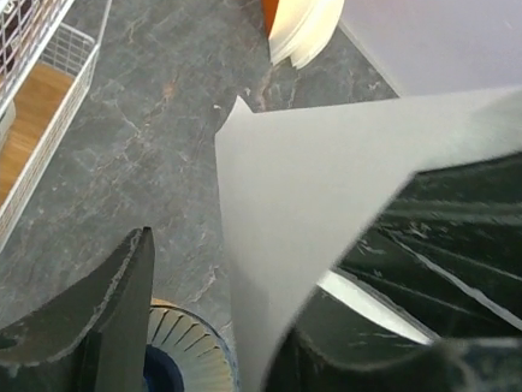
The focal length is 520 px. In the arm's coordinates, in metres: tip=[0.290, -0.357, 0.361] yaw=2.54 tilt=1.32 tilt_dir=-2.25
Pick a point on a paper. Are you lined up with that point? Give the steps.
Paper: pixel (315, 162)
Spot straight below the gripper: (195, 240)
Offset right in the image ≈ 0.010 m
Offset up in the image ≈ 0.002 m
Image right, in the arm's axes = (cos(yaw), sin(yaw)) = (cos(2.54), sin(2.54)) = (-0.824, 0.566)
Image up, in the arm's axes = (-sin(yaw), cos(yaw)) = (-0.566, -0.824)
Move = offset right × image right + offset up × image up = 0.010 × (-0.824, 0.566) + 0.002 × (-0.566, -0.824) = (-0.009, 0.004) m
Target = tip + move = (0.290, -0.357) + (-0.009, 0.004) = (0.281, -0.353) m
Length of the move = √((-0.009)² + 0.004²) = 0.010 m
Lined up (within 0.02 m)? 0.010 < 0.02, so yes
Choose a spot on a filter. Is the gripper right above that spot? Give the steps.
Filter: pixel (191, 390)
Spot straight below the gripper: (195, 240)
Offset right in the image ≈ 0.058 m
Offset up in the image ≈ -0.033 m
Image right, in the arm's axes = (cos(yaw), sin(yaw)) = (cos(2.54), sin(2.54)) = (-0.824, 0.566)
Image up, in the arm's axes = (-sin(yaw), cos(yaw)) = (-0.566, -0.824)
Move = offset right × image right + offset up × image up = 0.058 × (-0.824, 0.566) + (-0.033) × (-0.566, -0.824) = (-0.029, 0.060) m
Target = tip + move = (0.290, -0.357) + (-0.029, 0.060) = (0.261, -0.297) m
Length of the move = √((-0.029)² + 0.060²) = 0.067 m
Lined up (within 0.02 m)? 0.067 ≥ 0.02, so no
